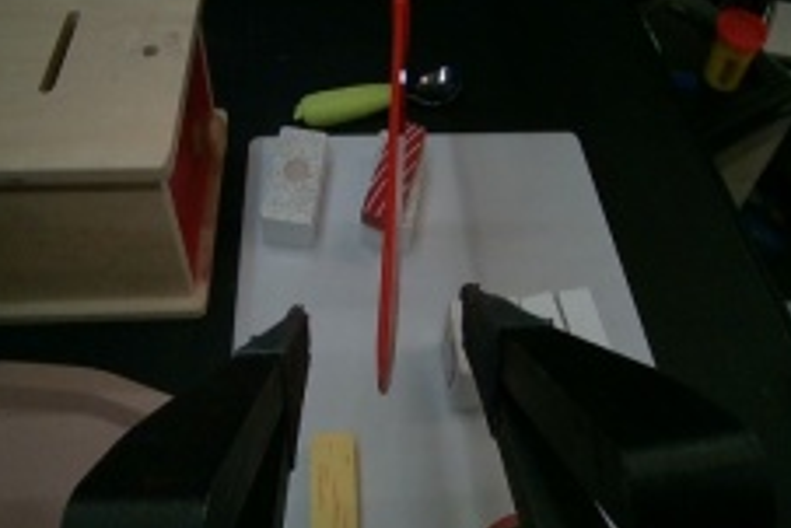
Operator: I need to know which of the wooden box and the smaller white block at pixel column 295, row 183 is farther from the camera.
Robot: smaller white block
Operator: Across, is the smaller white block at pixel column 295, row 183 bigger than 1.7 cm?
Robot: Yes
